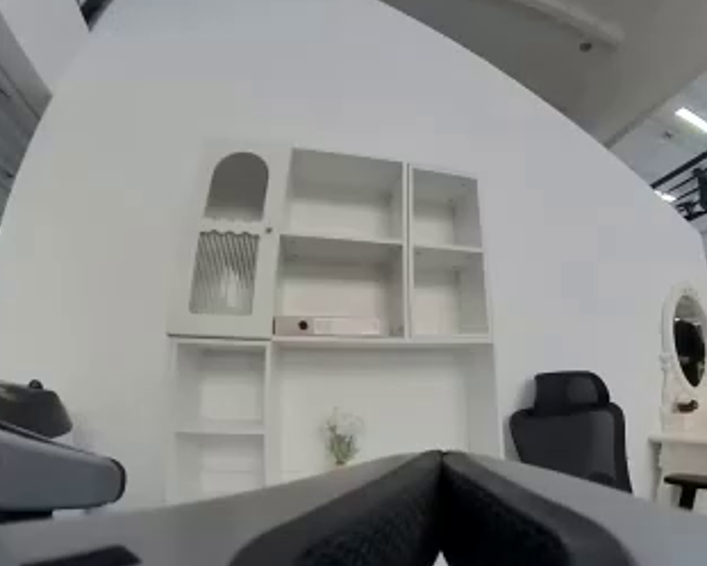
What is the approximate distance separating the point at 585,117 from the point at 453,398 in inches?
227.12

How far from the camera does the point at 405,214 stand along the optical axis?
1143mm

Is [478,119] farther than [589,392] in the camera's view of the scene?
Yes

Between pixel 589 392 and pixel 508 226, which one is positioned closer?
pixel 589 392

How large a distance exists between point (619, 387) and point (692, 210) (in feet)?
13.182

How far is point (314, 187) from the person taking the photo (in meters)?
1.389

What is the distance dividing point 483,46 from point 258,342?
5.017m

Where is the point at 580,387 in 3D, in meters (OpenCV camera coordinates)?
(0.903, 0.438, 1.154)

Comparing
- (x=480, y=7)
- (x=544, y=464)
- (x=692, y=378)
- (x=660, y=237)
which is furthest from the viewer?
(x=480, y=7)

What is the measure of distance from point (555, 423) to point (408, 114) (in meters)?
1.519

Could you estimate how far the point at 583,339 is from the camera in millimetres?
1331

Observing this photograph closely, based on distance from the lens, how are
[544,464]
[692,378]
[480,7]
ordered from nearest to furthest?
[544,464] < [692,378] < [480,7]

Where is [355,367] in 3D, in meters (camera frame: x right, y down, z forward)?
(0.002, 0.303, 1.241)

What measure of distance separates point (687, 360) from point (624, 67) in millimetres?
4827

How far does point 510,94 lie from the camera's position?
1690 millimetres

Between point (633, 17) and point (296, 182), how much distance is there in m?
5.546

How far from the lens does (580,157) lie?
1.638m

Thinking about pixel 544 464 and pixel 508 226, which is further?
pixel 508 226

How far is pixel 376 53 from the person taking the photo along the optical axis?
1614 millimetres

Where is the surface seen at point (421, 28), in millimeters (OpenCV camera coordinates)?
(321, -1505, 1741)

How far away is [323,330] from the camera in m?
1.019

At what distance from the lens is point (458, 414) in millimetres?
1218

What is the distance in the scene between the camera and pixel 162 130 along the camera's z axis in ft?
4.416
